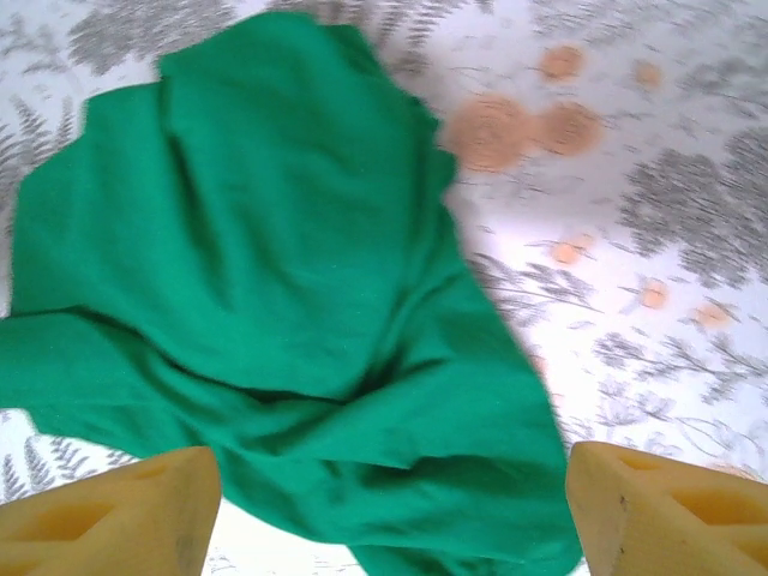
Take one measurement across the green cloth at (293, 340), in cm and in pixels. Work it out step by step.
Physical span ≈ 23.4 cm
Edge pixels: (57, 434), (469, 272)
Span in the image = √((469 - 57)² + (434 - 272)²) = 443 px
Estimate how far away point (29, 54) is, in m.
0.319
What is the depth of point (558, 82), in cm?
25.5
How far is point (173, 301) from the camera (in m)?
0.212
